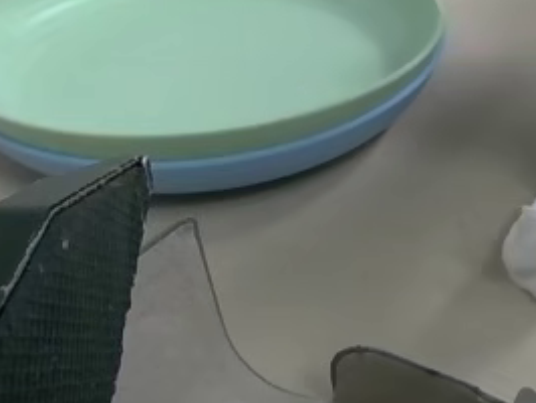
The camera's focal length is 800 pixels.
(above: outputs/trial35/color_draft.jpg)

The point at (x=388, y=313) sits 22.6 cm from the camera.
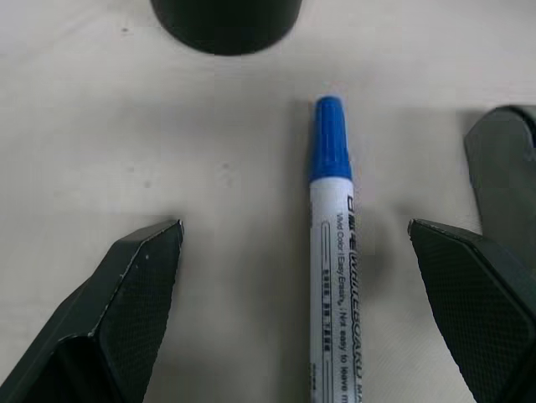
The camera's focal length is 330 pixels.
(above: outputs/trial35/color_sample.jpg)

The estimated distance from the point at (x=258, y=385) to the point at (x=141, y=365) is 3.6 cm.
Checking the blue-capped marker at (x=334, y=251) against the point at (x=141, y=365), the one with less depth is the point at (x=141, y=365).
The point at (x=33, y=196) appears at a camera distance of 10.4 cm.
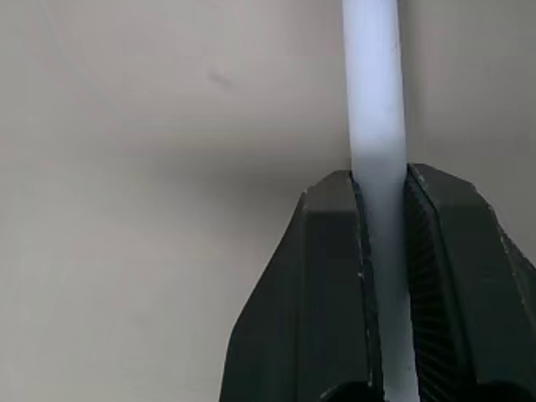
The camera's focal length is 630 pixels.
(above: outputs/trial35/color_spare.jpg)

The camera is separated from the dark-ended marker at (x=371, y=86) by 9.4 cm.
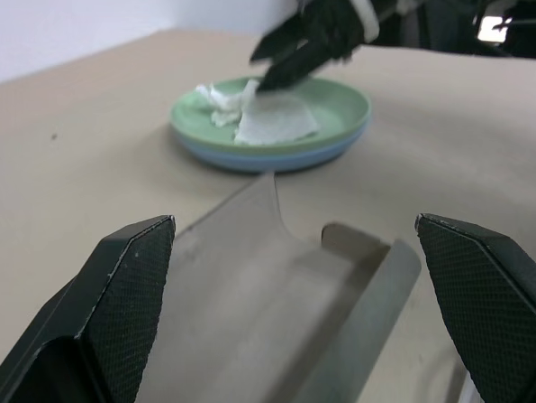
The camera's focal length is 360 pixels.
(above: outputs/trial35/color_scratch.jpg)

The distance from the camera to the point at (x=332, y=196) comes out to 27.4 cm.
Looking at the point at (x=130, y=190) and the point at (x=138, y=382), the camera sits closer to the point at (x=138, y=382).
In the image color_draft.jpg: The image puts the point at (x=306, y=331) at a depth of 22.4 cm.
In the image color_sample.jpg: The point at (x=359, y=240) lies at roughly 10.8 cm from the camera.
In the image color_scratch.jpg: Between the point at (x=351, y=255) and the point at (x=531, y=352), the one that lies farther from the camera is the point at (x=351, y=255).
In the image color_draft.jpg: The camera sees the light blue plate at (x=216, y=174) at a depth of 25.4 cm.
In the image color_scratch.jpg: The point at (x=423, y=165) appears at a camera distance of 30.4 cm.
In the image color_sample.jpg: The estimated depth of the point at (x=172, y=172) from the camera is 11.2 cm.
